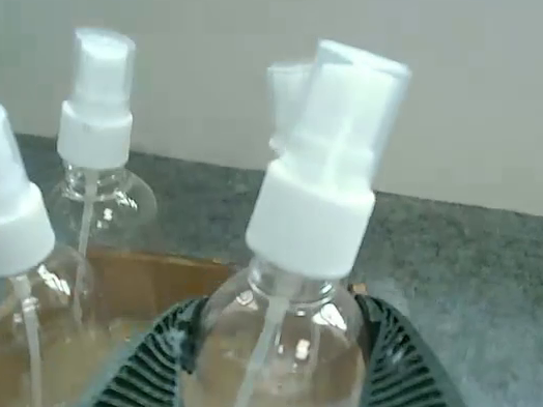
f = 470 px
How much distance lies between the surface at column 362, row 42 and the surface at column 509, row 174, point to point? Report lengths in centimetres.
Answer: 14.7 cm
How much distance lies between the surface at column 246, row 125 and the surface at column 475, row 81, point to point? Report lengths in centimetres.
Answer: 16.5 cm
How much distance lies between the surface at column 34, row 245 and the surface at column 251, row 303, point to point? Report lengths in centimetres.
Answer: 6.6 cm
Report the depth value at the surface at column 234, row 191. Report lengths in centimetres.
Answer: 35.0 cm
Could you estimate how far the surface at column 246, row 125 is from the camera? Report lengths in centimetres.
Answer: 36.0 cm
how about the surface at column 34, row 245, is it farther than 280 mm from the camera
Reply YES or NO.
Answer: NO
